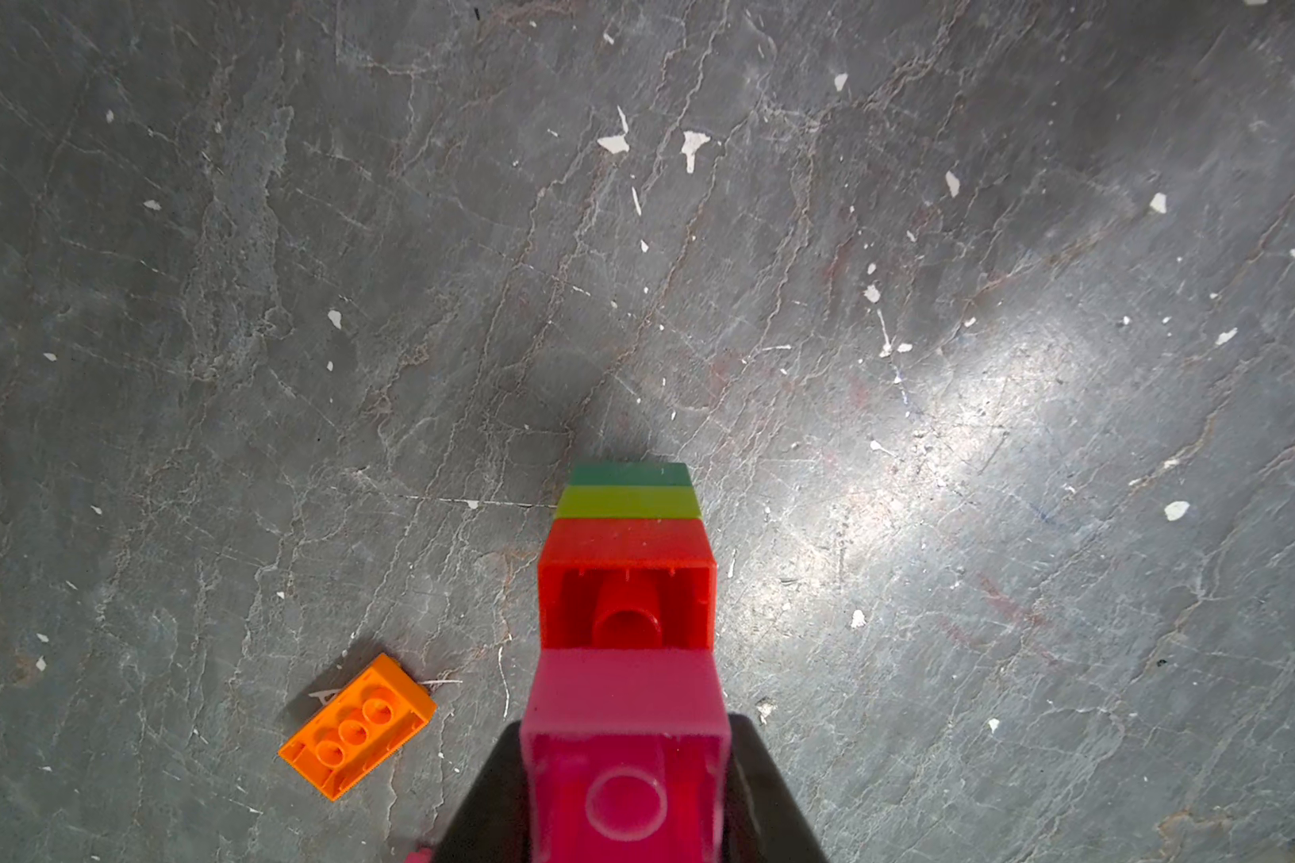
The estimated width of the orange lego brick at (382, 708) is 3.2 centimeters.
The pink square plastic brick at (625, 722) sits 7.0 centimeters from the camera.
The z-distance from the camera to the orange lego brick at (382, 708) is 22.3 centimeters.
